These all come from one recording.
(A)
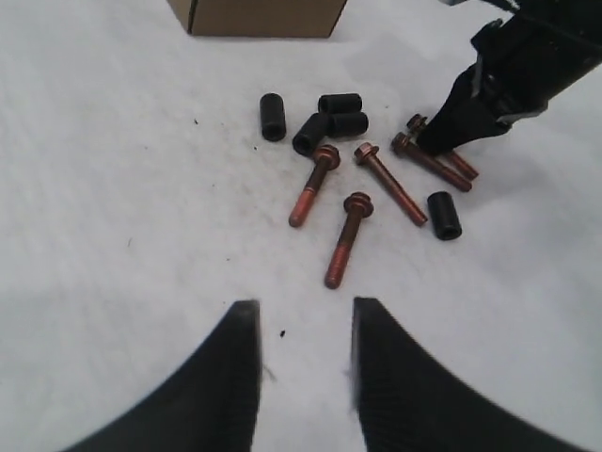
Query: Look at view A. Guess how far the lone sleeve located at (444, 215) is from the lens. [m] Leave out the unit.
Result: 0.307
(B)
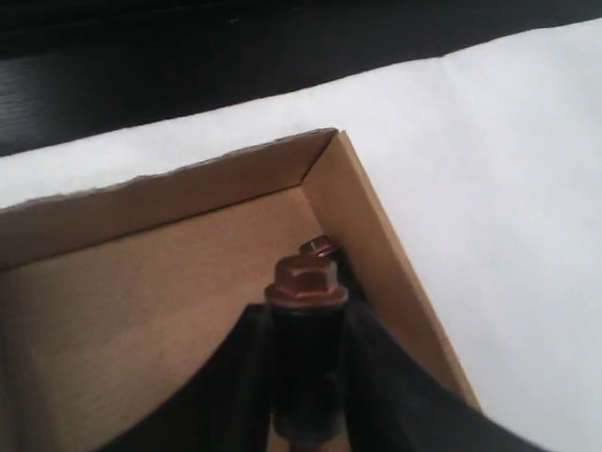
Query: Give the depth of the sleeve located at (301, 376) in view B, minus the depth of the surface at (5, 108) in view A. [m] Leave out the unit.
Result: -0.140
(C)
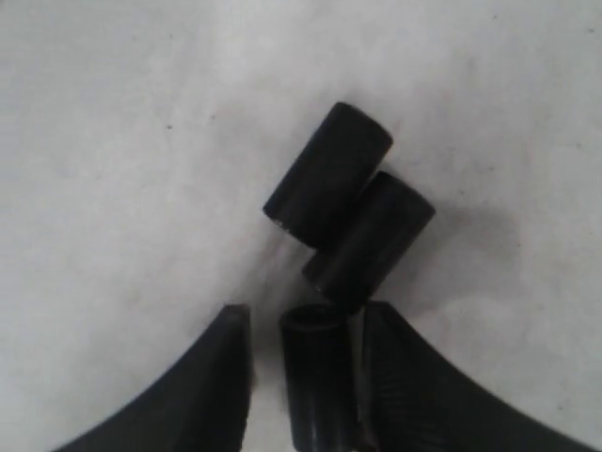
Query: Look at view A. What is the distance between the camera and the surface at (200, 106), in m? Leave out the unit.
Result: 0.299
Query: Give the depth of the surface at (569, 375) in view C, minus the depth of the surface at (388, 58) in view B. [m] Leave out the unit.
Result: -0.129
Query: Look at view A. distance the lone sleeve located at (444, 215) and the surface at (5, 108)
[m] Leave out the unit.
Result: 0.263
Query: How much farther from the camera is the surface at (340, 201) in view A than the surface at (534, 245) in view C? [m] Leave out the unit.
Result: 0.161
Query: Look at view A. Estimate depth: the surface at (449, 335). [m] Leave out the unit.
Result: 0.264
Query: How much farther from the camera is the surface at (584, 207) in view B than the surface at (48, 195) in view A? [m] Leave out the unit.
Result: 0.048
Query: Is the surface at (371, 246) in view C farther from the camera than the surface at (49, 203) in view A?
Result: No.
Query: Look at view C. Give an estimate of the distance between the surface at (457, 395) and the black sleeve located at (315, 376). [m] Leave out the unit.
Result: 0.042
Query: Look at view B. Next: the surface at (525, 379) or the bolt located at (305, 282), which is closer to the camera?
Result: bolt located at (305, 282)
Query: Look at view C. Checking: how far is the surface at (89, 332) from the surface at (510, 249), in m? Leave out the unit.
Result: 0.120
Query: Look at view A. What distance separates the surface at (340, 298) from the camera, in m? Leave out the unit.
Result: 0.251
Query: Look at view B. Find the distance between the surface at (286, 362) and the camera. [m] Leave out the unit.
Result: 0.105
